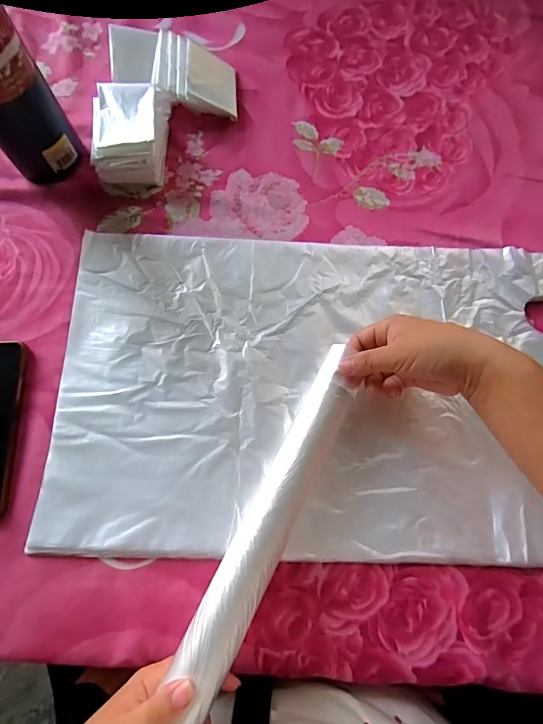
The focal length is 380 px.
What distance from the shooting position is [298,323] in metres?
0.379

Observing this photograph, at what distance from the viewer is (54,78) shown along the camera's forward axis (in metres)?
0.476

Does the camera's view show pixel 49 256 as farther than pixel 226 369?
Yes

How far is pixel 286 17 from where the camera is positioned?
1.630 feet

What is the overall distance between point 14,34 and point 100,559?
1.489 ft

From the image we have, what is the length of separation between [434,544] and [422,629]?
0.222 ft

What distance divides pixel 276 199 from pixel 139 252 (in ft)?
0.533

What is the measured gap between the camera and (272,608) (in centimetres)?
31.7

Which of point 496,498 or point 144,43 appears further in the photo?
point 144,43

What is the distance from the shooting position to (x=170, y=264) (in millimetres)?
393

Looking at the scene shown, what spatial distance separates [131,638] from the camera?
12.25 inches

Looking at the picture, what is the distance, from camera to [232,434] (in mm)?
348

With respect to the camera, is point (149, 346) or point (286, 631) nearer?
point (286, 631)

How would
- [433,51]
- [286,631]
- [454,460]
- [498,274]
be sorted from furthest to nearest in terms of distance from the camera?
[433,51] → [498,274] → [454,460] → [286,631]

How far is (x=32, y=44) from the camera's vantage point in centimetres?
48.5

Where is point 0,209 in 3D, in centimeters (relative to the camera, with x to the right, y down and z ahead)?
(-30.3, -17.0, 42.1)

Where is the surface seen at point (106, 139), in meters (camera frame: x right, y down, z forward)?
(-0.172, -0.232, 0.392)

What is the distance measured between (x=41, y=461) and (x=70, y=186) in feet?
0.994

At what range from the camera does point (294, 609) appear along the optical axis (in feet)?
1.038

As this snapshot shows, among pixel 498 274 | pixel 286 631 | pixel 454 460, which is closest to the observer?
pixel 286 631

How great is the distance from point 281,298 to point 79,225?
238 mm

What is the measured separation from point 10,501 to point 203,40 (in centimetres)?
57.9

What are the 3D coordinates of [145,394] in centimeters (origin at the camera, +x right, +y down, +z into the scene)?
(-12.0, 3.1, 35.8)
